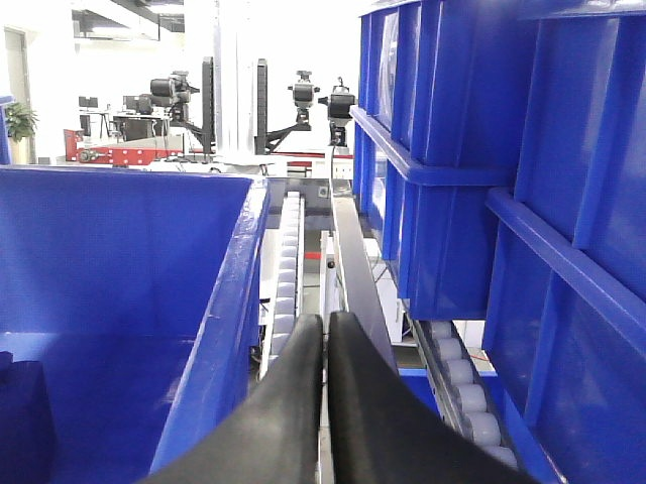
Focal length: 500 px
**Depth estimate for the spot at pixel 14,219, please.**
17.9 in.

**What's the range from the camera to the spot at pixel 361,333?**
4.2 in.

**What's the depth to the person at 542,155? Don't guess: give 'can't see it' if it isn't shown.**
can't see it

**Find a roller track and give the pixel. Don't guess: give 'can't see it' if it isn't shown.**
289,263

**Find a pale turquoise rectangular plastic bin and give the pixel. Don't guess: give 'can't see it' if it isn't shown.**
can't see it

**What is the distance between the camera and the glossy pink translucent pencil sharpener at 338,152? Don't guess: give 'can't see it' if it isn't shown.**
can't see it

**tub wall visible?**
Yep.

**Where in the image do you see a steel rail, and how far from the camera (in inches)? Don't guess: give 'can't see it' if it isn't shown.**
352,271, 23.6 in

